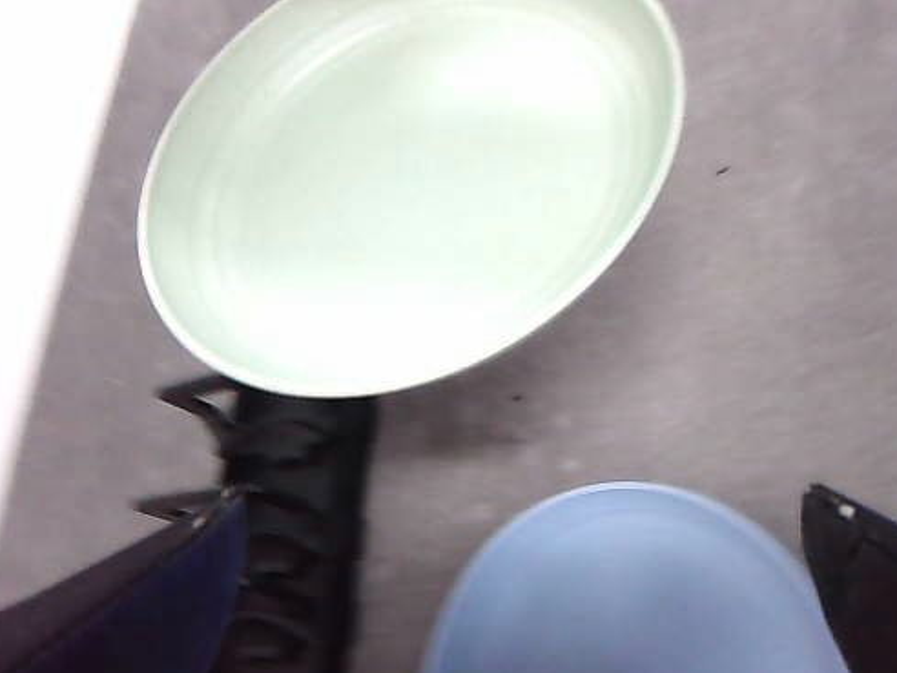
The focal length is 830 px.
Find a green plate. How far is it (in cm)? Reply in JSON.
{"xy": [396, 176], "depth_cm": 32.6}
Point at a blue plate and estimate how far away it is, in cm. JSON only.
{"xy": [631, 639], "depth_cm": 36.9}
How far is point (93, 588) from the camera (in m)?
0.077
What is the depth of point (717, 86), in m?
0.455
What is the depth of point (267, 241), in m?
0.326
